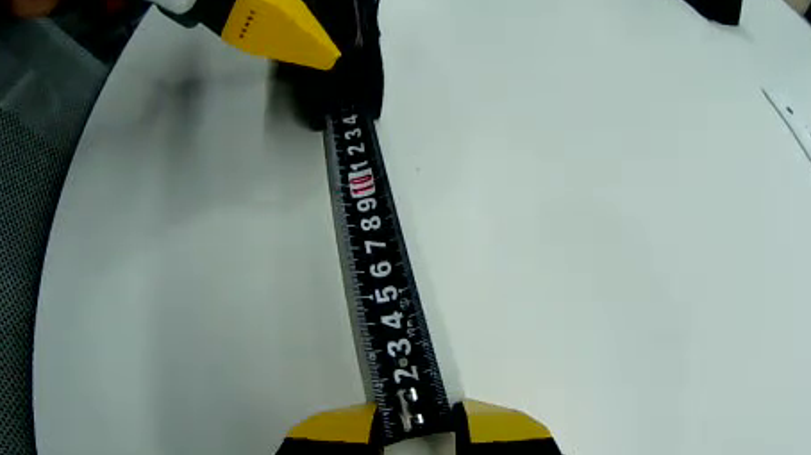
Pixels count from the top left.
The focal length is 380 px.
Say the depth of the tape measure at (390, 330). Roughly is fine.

about 5 in

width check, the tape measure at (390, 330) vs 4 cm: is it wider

no

